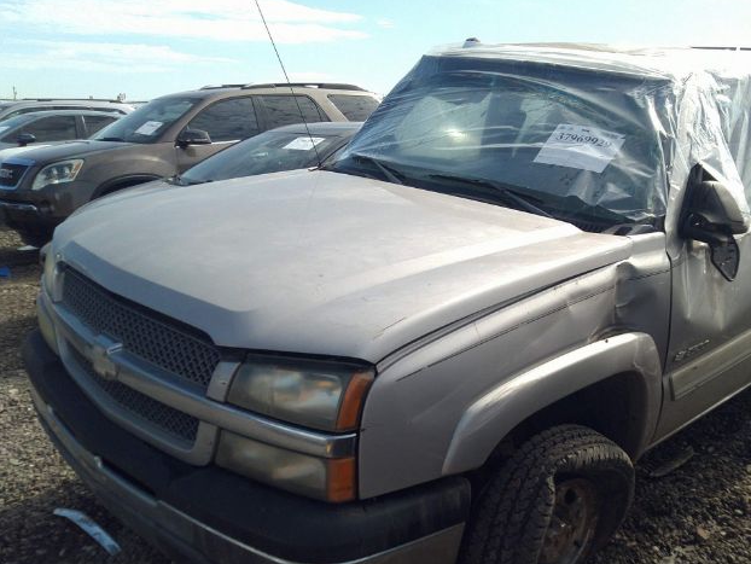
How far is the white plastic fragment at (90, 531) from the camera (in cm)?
276.2
